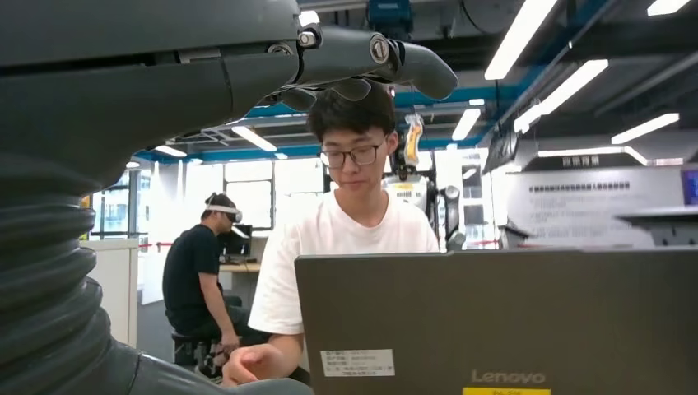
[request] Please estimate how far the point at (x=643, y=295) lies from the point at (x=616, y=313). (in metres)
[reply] 0.024 m
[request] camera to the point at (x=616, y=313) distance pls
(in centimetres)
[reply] 26.7 cm
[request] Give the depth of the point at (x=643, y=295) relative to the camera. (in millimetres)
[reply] 263 mm
